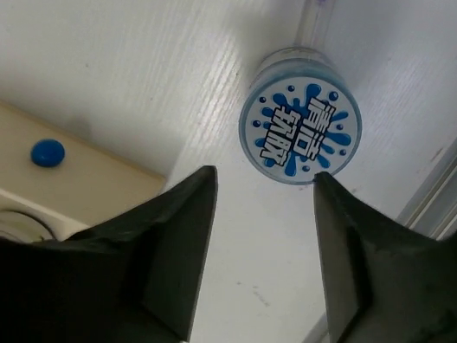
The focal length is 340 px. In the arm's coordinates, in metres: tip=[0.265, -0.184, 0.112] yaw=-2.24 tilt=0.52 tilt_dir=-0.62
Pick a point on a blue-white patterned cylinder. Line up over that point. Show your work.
Blue-white patterned cylinder: pixel (300, 119)
Where the gripper would land: (267, 148)
Offset right in the picture ≈ 0.017 m
Offset up in the picture ≈ 0.016 m
Picture right, in the arm's axes = (cos(yaw), sin(yaw)) = (cos(-2.24), sin(-2.24)) = (-0.620, -0.784)
Picture up, in the arm's axes = (-sin(yaw), cos(yaw)) = (0.784, -0.620)
Move = offset right · picture right + offset up · picture up = 0.017 · (-0.620, -0.784) + 0.016 · (0.784, -0.620) = (0.002, -0.023) m
Goal = tip + move = (0.265, -0.184) + (0.002, -0.023) = (0.267, -0.207) m
Distance to move = √(0.002² + (-0.023)²) = 0.023 m
Lined up already (within 0.02 m)? 0.023 ≥ 0.02, so no
